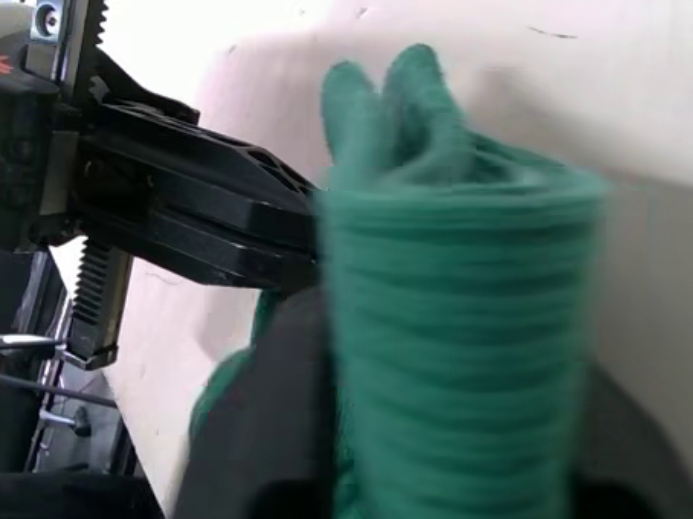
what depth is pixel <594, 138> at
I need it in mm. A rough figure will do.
107
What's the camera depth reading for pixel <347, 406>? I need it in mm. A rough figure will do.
67
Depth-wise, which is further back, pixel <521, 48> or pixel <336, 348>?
pixel <521, 48>
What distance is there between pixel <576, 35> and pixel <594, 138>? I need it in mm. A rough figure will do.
23
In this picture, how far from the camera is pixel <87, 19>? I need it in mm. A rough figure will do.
130
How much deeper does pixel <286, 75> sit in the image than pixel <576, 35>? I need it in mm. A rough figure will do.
92
